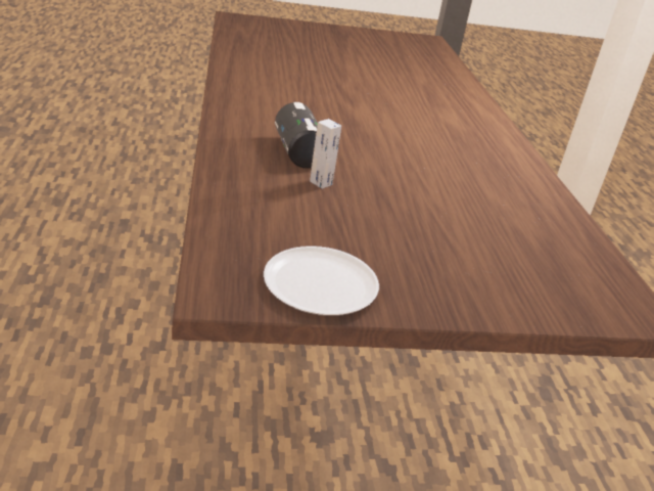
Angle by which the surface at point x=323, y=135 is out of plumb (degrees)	0 deg
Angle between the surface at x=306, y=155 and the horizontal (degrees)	90 deg
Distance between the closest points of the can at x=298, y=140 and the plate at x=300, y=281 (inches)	9.5 in
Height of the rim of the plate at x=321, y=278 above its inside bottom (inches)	0.3 in
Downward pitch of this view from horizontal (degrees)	32 deg
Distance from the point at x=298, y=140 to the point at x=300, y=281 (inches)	12.3 in
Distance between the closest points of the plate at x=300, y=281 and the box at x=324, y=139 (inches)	7.2 in
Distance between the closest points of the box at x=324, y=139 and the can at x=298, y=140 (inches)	1.2 in
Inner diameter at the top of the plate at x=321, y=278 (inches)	5.3 in
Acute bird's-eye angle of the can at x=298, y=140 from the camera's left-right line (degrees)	76 deg
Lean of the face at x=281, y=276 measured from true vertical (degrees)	89 deg
